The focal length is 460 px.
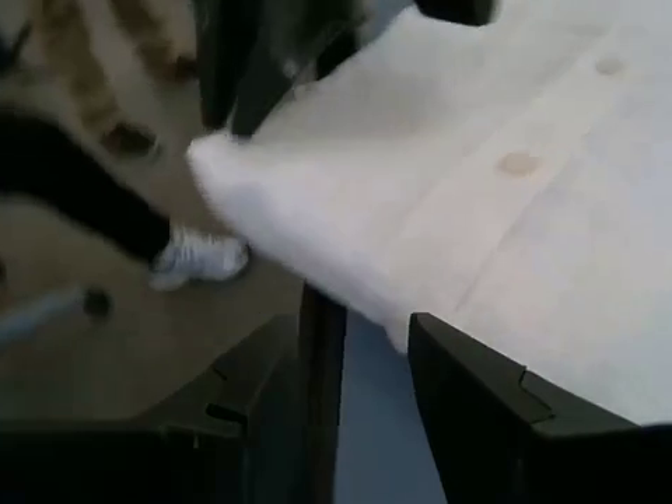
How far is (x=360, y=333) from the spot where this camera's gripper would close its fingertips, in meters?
0.093

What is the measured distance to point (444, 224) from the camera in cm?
17.0

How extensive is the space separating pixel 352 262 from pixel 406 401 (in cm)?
6.3

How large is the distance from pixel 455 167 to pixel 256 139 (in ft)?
0.278

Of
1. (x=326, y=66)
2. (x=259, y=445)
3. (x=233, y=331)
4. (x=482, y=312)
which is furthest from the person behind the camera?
(x=233, y=331)

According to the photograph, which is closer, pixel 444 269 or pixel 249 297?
pixel 444 269

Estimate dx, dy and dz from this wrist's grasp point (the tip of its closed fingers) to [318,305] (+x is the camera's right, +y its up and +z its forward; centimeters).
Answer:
(-1.2, -0.6, 10.1)

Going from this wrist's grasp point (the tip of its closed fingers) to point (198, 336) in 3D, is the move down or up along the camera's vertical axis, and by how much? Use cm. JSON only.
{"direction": "down", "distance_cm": 17.7}

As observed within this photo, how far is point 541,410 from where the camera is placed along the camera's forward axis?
2.49 inches

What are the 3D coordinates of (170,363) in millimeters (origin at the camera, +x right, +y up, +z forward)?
(-376, -252, 999)

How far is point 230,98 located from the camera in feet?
0.654

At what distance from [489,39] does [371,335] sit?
6.36 inches

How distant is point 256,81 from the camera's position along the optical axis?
18.9 cm

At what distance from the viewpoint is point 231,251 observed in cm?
106.9

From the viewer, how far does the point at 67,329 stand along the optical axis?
1.068 meters

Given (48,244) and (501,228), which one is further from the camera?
(48,244)

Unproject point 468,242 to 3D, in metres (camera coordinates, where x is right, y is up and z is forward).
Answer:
(0.047, 0.003, 0.166)

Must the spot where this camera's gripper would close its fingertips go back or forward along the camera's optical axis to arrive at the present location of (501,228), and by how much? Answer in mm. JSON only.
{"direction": "forward", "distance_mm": 61}

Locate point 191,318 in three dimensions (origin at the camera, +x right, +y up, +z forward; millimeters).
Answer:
(-346, -158, 1057)

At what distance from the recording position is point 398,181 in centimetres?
18.2

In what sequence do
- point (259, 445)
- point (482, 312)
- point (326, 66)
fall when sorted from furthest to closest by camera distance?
point (326, 66)
point (482, 312)
point (259, 445)

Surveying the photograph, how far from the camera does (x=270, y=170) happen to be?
7.33 inches

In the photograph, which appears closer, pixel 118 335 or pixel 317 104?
pixel 317 104

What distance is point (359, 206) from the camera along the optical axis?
175 mm

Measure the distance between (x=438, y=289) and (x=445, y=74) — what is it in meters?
0.117

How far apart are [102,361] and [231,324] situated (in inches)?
12.23

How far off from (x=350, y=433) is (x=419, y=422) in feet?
0.088
